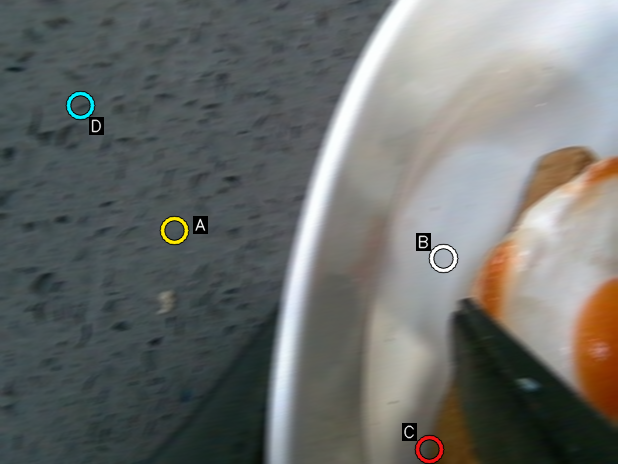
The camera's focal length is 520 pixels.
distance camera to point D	8 centimeters
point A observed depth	9 centimeters
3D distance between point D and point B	9 centimeters
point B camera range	13 centimeters
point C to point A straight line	8 centimeters
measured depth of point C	12 centimeters
